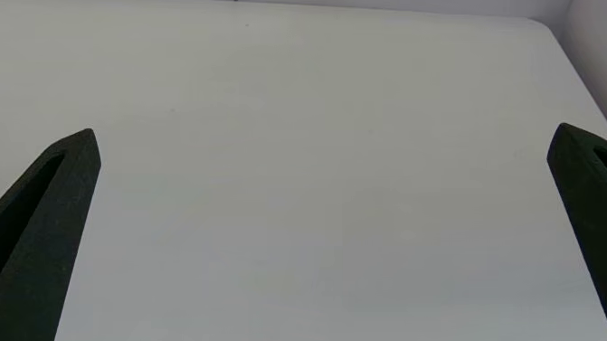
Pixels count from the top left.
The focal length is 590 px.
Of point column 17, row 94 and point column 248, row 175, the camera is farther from point column 17, row 94.
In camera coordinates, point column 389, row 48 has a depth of 64cm.
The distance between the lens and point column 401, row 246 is 41cm.
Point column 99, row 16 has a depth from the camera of 67cm.
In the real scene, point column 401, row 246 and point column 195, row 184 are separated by 16cm, point to point.
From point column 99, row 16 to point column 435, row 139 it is 41cm.
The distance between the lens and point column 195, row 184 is 45cm.
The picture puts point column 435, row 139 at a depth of 51cm.
